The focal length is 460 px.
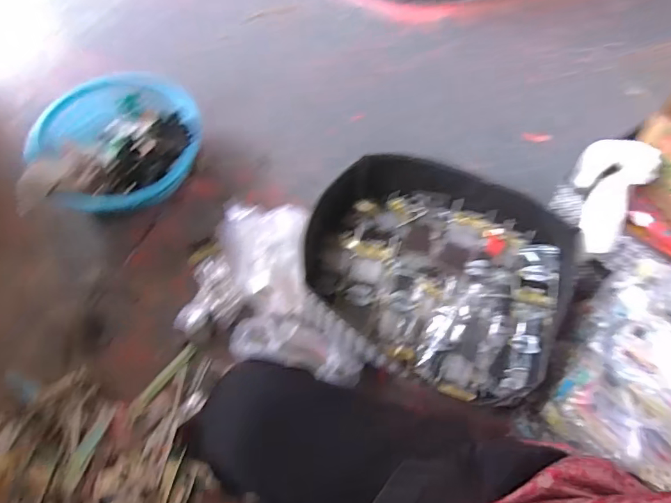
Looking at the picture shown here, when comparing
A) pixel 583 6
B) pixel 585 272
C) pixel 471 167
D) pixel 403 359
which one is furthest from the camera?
pixel 583 6

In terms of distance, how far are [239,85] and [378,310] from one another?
0.731 m

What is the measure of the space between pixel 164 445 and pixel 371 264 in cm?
45.3

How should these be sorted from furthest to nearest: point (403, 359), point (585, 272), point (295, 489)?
point (585, 272), point (403, 359), point (295, 489)

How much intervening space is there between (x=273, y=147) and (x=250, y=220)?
24.7 centimetres

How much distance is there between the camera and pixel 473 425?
77.9cm

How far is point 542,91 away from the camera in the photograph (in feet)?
3.780

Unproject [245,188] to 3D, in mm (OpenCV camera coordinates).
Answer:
(-191, -134, 988)

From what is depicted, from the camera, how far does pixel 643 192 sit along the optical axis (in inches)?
32.00

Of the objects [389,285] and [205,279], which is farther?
[205,279]

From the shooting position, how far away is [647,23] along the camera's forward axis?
125.6cm

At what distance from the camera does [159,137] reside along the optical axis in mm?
933

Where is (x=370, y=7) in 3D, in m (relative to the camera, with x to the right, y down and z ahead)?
(0.094, -0.658, 1.255)

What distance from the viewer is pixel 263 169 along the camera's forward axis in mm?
1025

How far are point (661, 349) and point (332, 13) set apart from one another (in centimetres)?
111.3

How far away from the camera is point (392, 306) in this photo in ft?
2.561

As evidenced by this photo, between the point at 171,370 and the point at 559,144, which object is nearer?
the point at 171,370

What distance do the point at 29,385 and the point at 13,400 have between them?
1.23 inches

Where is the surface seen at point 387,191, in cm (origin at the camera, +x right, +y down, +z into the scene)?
(10.1, -11.5, 88.4)

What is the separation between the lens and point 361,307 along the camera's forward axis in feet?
2.561

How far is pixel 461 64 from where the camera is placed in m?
1.279

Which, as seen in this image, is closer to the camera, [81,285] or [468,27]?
[81,285]

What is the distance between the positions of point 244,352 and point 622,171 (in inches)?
26.61
